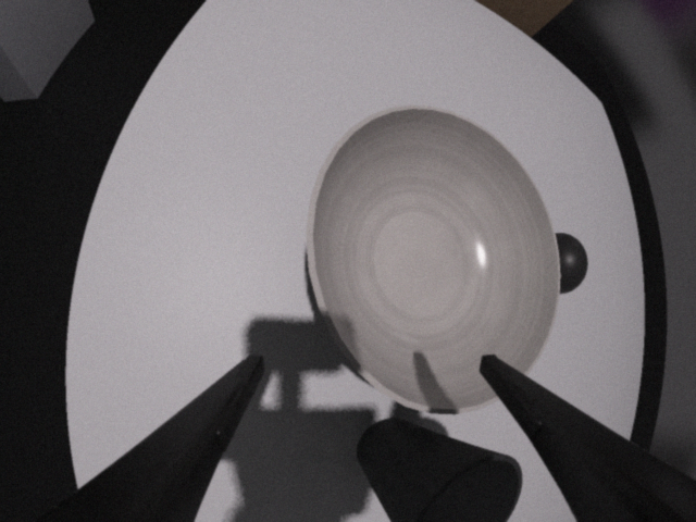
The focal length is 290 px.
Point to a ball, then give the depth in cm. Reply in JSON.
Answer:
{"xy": [571, 262], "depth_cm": 19.6}

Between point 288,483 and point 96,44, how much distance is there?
173.5 centimetres

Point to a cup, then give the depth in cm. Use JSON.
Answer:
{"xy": [430, 468], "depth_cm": 10.3}

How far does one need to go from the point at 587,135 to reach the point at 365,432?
0.569m

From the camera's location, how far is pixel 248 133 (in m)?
0.185

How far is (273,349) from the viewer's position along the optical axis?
0.167m

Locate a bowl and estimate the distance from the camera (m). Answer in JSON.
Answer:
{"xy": [431, 257], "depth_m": 0.207}

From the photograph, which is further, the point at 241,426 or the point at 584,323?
the point at 584,323

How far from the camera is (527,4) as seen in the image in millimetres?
738

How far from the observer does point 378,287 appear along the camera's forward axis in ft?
0.623

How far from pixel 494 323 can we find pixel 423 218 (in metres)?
0.094

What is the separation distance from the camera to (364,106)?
0.218 metres

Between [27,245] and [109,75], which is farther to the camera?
[109,75]

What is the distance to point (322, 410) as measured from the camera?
16.9 centimetres

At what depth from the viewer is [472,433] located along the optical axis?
0.199 meters

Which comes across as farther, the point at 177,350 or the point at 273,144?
the point at 273,144

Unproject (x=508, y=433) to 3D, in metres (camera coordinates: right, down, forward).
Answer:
(0.147, 0.158, 0.210)

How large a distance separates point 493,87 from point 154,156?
36.0 cm

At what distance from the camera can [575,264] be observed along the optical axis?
195 mm

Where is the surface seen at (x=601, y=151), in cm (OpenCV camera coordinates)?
(47.7, -20.5, 38.1)
